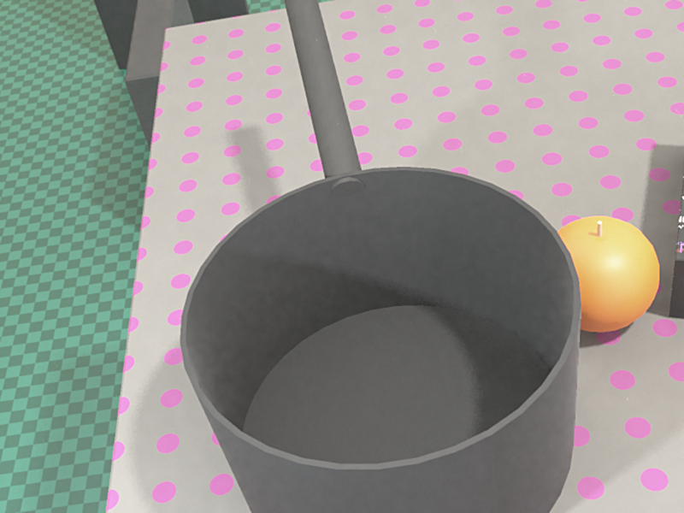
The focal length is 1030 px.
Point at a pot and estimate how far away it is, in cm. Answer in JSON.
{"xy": [386, 334], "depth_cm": 64.0}
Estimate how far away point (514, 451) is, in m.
0.466
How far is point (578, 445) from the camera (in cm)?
56.7
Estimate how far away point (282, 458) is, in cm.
45.3
